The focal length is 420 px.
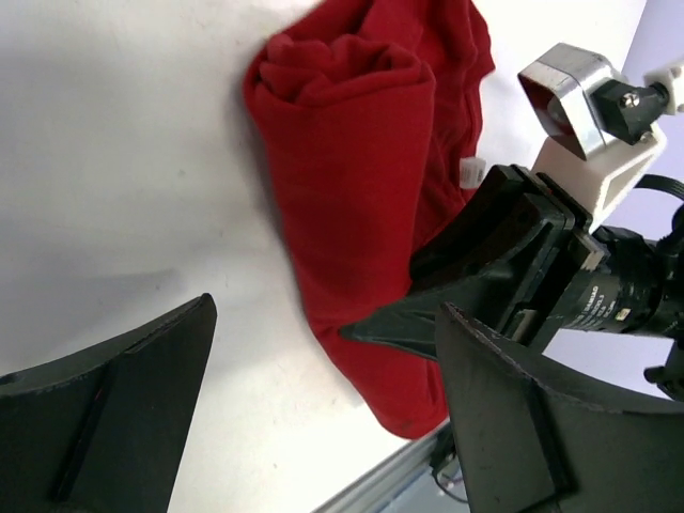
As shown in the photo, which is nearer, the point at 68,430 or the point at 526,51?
the point at 68,430

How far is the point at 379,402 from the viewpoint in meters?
0.274

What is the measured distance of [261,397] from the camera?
0.246 metres

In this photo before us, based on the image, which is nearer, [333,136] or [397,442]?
[333,136]

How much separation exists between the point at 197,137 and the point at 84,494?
0.127 metres

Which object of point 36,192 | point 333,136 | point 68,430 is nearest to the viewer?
point 68,430

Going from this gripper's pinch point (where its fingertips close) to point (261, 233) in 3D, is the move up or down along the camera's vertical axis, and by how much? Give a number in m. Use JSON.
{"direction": "up", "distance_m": 0.030}

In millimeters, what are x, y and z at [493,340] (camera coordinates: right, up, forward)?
(38, -20, 105)

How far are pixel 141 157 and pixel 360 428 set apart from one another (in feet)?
0.949

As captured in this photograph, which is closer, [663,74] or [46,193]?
[46,193]

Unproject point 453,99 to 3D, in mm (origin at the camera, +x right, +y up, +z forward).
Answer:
(69, 97, 253)

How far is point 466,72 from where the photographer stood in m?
0.252

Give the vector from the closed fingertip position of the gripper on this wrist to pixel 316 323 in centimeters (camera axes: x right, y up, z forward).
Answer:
(-0.7, -1.8, 8.7)

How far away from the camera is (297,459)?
0.298 metres

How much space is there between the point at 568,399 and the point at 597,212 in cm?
15.3

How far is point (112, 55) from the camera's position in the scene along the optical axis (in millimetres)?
134

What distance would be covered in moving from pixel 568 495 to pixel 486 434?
0.100ft

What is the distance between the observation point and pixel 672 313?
221 mm

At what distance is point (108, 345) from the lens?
0.097 meters

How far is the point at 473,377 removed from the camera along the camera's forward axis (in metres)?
0.105

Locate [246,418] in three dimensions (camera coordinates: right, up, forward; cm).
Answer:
(-5.4, -9.2, 24.1)

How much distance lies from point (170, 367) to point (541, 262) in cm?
16.2

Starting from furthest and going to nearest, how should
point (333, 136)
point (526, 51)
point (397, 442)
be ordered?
point (397, 442) → point (526, 51) → point (333, 136)

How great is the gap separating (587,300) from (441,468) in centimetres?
41.5

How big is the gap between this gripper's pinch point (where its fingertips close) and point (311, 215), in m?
0.051

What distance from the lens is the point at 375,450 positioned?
1.300 feet

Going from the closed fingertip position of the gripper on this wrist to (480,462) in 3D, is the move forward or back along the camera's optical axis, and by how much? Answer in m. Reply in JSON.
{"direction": "back", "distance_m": 0.049}
